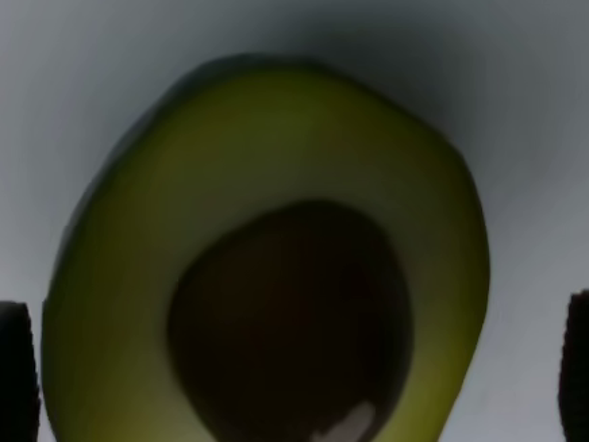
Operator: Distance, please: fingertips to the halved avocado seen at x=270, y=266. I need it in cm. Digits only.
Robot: 2.4
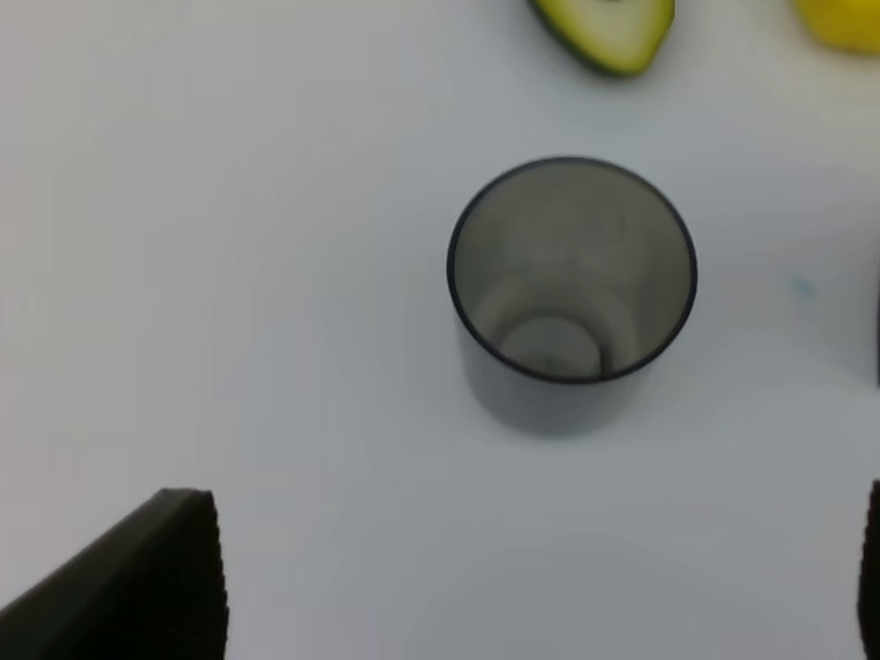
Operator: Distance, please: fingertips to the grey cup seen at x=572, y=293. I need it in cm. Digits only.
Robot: 23.3
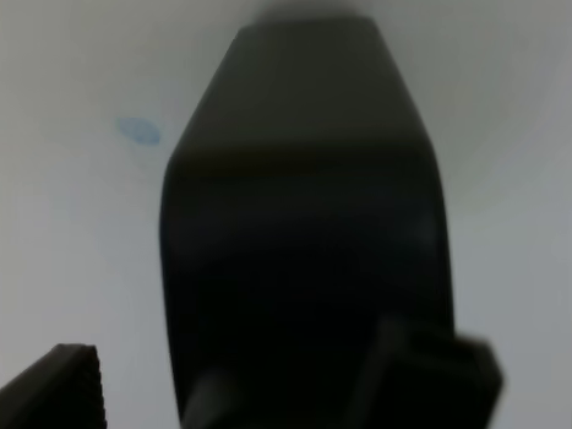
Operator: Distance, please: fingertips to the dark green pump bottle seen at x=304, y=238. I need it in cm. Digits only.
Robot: 3.5
